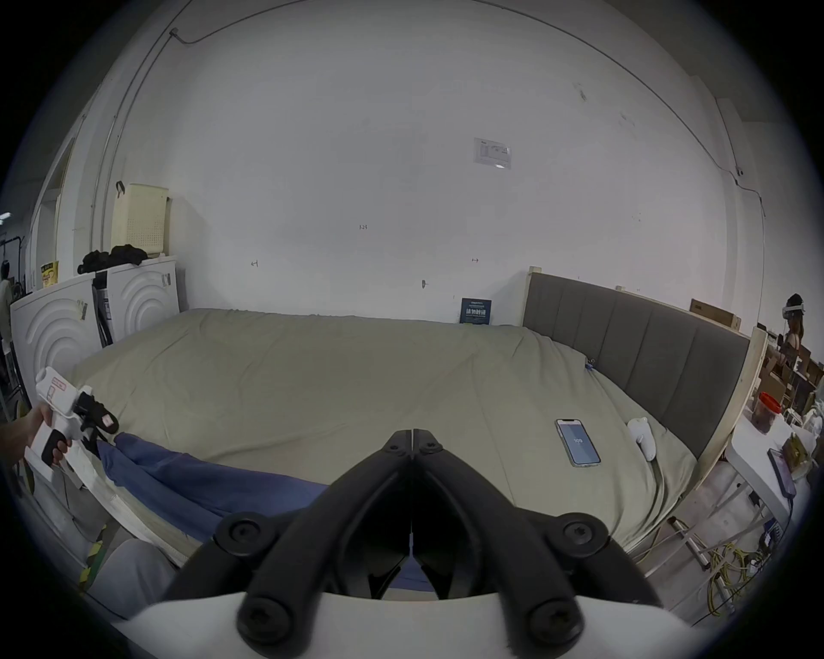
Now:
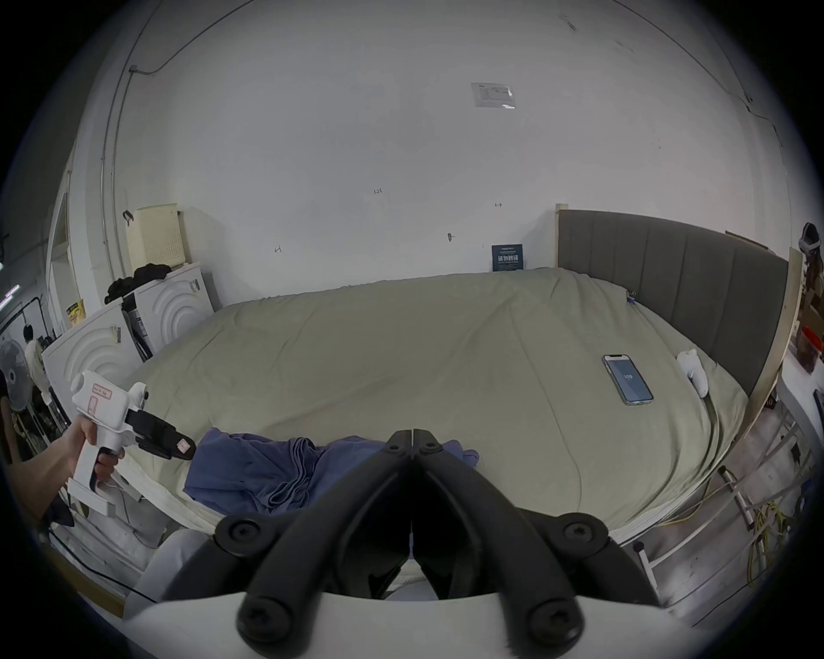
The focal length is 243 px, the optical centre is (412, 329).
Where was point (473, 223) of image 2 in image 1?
[448, 274]
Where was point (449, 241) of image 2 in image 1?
[422, 288]
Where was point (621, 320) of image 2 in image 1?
[577, 385]
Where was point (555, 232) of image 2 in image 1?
[524, 293]
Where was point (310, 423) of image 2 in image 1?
[269, 456]
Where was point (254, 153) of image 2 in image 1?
[254, 160]
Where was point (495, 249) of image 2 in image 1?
[464, 301]
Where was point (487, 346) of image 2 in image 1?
[447, 400]
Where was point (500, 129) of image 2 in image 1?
[491, 187]
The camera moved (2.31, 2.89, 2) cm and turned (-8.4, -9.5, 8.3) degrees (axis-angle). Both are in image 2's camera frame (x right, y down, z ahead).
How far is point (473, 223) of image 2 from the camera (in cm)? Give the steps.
In image 1: (448, 274)
Lens distortion: too large to triangulate
Estimated depth ≈ 117.2 cm
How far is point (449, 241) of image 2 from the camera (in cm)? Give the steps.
In image 1: (422, 288)
Lens distortion: small
With the camera's turn undone = (422, 288) rotated by (8.4, 9.5, -8.3) degrees = (455, 245)
Shift in x = 455 − 449 = 6 px, too small to triangulate
Estimated depth ≈ 122.1 cm
